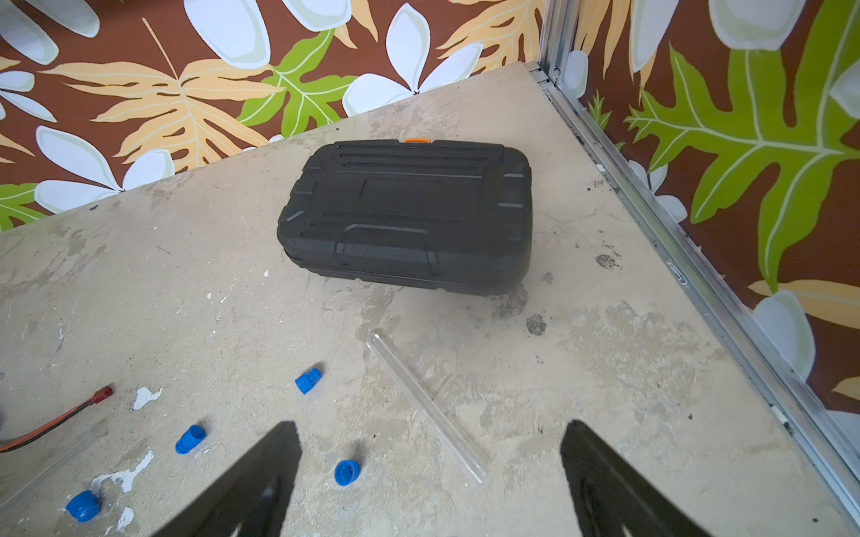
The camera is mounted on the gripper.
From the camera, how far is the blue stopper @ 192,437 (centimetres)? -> 27.4 centimetres
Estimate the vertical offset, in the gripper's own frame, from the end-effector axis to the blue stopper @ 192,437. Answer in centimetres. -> down: 16.4 centimetres
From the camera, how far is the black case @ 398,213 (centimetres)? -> 28.0 centimetres
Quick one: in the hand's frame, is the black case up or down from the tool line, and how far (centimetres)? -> up: 0.4 centimetres
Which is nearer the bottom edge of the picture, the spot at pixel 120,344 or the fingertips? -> the fingertips
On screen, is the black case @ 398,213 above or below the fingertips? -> above
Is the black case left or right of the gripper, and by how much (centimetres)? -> left: 2.9 centimetres
